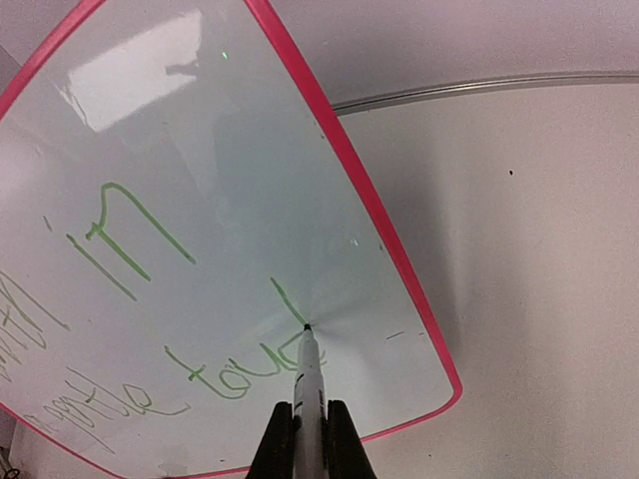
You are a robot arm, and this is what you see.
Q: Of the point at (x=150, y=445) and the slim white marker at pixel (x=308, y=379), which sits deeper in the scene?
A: the point at (x=150, y=445)
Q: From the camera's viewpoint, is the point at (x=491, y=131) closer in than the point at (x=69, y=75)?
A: nope
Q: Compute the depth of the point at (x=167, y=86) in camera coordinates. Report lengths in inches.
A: 3.5 inches
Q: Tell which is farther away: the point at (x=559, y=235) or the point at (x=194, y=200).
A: the point at (x=559, y=235)
